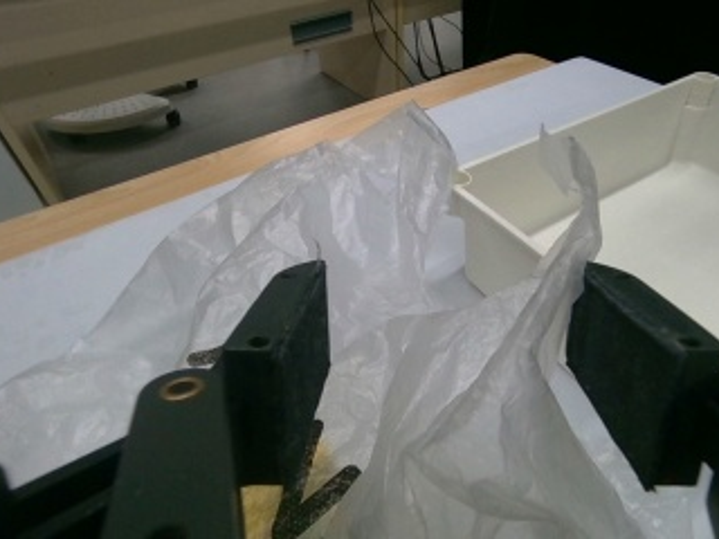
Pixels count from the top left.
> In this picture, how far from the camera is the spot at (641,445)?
7.3 cm
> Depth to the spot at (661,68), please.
102.8 cm
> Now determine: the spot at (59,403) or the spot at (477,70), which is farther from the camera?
the spot at (477,70)
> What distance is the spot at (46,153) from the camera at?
166.9 cm
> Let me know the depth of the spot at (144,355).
28.9 cm
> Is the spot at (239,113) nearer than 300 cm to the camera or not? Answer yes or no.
yes
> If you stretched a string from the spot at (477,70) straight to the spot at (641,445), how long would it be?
67.4 cm
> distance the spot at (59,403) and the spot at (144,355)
4.6 cm
